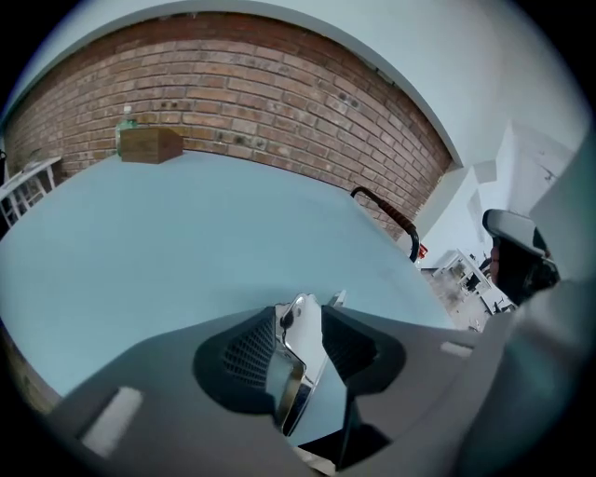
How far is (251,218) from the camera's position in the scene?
0.27 meters

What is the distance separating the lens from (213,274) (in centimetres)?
15.4

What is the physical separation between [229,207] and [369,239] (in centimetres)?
37.2

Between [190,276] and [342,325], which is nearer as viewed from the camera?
[342,325]

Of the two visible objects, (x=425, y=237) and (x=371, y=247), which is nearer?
(x=371, y=247)

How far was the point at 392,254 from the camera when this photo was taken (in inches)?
14.38

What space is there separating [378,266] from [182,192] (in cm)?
46.9

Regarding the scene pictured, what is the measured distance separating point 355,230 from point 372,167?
0.58m

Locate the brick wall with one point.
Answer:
(279,102)

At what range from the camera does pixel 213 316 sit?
0.391ft

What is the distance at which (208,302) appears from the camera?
12.7 centimetres

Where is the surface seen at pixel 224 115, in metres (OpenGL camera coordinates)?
(-0.303, 0.516, -0.438)

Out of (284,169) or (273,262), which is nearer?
(273,262)

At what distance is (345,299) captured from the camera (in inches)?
7.64

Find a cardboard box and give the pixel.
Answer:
(149, 145)

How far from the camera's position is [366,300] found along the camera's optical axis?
20.5 centimetres

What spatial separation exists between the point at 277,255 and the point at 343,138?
69.3 cm

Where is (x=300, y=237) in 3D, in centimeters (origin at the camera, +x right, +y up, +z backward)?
(0.6, 0.1, -27.5)

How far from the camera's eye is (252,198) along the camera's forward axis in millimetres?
327

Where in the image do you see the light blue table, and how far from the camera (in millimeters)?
(187, 224), 193 millimeters
